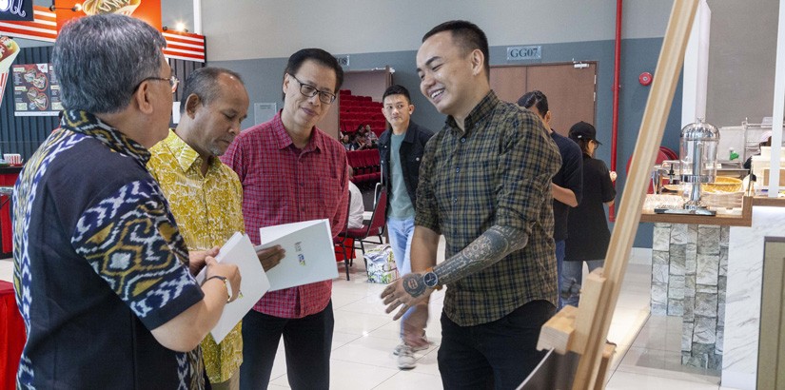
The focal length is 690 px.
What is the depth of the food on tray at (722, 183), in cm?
485.2
